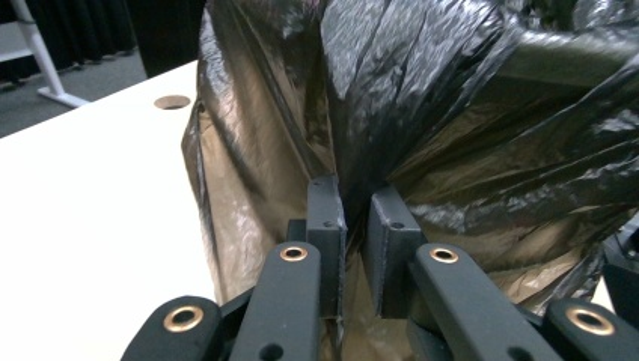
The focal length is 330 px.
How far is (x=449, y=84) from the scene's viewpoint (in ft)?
0.265

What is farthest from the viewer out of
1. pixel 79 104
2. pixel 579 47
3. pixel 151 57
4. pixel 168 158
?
pixel 79 104

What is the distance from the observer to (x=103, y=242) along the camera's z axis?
264 mm

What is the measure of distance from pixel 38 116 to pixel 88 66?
2.265 ft

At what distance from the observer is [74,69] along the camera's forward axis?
210.7 centimetres

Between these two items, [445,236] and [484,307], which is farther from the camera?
[445,236]

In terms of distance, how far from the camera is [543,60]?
0.077 metres

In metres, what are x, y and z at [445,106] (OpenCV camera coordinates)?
(0.032, -0.019, 0.083)

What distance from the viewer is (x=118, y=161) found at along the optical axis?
0.347m

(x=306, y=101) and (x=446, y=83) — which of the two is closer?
(x=446, y=83)

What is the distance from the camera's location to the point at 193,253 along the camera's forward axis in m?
0.263

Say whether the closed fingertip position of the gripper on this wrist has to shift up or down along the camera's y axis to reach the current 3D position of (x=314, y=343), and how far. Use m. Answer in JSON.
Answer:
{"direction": "down", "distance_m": 0.017}

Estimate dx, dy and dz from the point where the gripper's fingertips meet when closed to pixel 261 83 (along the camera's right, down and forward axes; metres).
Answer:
(-0.034, -0.048, 0.023)

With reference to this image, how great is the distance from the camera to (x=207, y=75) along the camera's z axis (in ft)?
0.527

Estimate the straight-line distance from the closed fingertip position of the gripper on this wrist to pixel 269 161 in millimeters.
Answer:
45

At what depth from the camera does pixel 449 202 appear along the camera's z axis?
99 millimetres

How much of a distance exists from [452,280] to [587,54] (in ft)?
0.206

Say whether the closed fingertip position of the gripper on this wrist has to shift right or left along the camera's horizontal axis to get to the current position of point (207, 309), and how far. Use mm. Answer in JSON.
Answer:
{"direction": "left", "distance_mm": 29}

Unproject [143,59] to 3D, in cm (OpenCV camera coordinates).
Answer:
(-76.9, -53.2, 142.2)

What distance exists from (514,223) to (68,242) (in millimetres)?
310

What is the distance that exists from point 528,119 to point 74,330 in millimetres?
270

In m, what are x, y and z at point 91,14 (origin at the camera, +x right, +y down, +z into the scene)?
(-1.470, -1.074, 2.087)

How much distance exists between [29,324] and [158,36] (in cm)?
152.9

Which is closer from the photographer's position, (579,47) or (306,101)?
(579,47)

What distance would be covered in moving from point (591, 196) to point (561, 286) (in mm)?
49

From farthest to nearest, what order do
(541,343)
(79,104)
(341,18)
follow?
1. (79,104)
2. (341,18)
3. (541,343)

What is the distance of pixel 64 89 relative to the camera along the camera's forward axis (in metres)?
1.895
